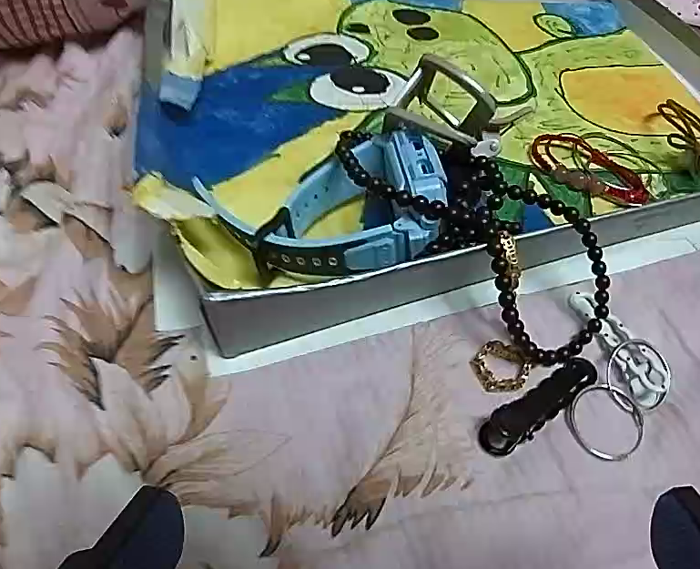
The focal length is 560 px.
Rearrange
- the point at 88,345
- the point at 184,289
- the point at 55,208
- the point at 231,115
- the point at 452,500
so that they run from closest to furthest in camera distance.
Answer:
1. the point at 452,500
2. the point at 88,345
3. the point at 184,289
4. the point at 55,208
5. the point at 231,115

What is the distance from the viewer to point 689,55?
0.325 meters

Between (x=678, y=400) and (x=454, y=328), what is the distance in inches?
3.65

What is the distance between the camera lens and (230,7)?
31.4 cm

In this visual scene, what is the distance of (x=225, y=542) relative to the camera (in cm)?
15.4

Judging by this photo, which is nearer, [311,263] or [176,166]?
[311,263]

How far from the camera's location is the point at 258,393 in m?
0.188

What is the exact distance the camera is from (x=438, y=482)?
166mm

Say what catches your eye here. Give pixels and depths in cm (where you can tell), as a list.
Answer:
- watch [371, 210]
- beads [556, 283]: 22.1 cm
- tray [349, 285]: 18.3 cm

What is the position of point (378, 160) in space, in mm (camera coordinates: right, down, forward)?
(11, -50, 220)

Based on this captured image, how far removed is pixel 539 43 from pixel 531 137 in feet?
0.366

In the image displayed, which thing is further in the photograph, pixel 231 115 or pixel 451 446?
pixel 231 115

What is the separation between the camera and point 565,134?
0.902 ft

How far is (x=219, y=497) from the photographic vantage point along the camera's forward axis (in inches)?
6.43

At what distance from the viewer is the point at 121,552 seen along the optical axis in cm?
8.2

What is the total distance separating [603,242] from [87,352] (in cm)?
21.4

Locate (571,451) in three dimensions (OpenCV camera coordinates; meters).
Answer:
(0.074, 0.056, 0.172)

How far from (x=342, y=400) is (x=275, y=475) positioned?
3.5 cm
